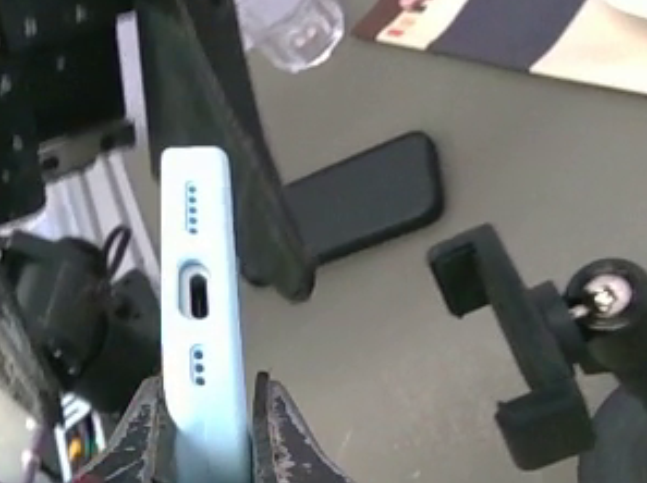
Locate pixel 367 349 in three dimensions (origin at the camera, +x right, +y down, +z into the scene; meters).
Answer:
(0.026, 0.066, 0.525)

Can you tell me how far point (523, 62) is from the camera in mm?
575

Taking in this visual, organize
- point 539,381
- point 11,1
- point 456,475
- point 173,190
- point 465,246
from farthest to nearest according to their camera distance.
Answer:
point 456,475
point 465,246
point 539,381
point 11,1
point 173,190

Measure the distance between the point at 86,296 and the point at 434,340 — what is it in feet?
0.697

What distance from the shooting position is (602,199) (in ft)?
1.618

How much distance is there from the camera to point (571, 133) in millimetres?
529

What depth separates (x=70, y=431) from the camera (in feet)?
2.035

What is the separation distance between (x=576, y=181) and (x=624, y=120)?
4.6cm

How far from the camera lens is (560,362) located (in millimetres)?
245

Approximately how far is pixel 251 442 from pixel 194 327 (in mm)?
20

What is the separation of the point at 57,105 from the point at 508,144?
0.365 meters

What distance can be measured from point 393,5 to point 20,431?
44.4 centimetres

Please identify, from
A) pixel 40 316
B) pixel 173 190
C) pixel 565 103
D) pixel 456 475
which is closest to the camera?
pixel 173 190

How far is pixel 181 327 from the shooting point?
0.126m

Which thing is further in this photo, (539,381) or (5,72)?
(539,381)

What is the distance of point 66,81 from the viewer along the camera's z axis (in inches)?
9.31

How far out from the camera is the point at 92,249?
0.537m

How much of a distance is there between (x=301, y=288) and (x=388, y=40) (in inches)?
18.68

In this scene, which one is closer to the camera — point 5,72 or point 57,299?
point 5,72

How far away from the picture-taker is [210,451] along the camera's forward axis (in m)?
0.107

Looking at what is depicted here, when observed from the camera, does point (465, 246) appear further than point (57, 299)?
No

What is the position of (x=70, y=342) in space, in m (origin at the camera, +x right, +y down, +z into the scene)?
(-0.153, 0.061, 0.503)

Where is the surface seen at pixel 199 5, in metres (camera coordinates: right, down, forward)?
(-0.032, -0.060, 0.217)
